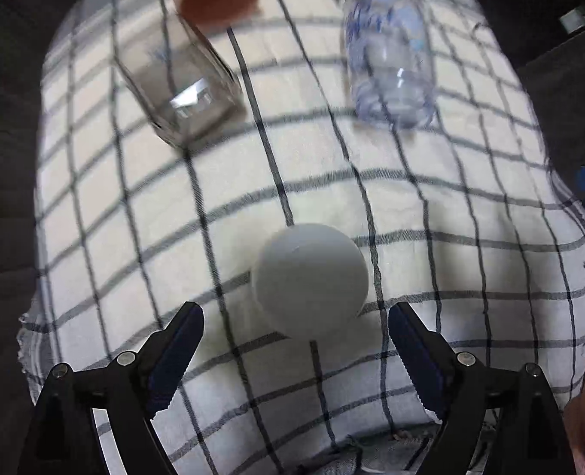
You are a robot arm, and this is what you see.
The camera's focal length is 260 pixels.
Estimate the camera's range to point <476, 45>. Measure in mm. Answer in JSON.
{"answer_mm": 194}
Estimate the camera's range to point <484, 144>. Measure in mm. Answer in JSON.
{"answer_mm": 198}
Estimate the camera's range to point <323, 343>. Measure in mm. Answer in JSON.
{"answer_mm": 194}
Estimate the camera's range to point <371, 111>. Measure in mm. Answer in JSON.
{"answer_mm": 164}
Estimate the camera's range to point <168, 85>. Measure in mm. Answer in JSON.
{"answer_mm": 131}
